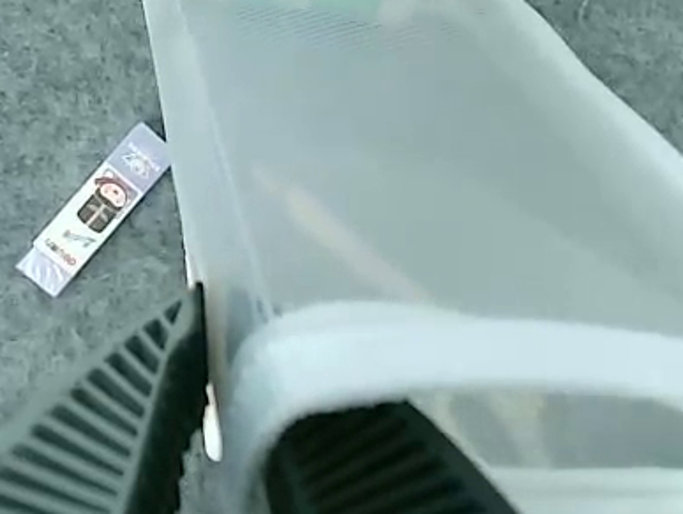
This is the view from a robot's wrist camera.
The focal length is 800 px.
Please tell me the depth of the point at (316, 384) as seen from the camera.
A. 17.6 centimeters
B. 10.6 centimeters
B
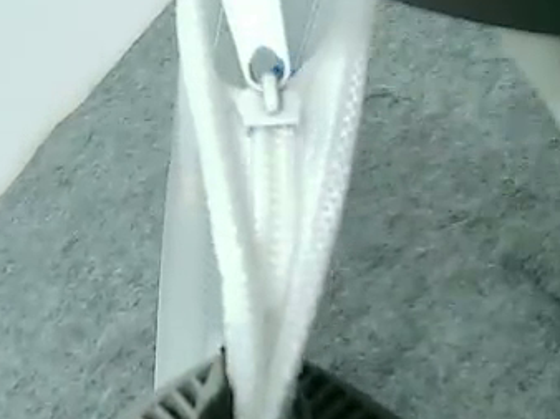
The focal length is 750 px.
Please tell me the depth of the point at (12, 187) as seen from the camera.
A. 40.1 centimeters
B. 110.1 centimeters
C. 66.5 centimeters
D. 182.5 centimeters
A
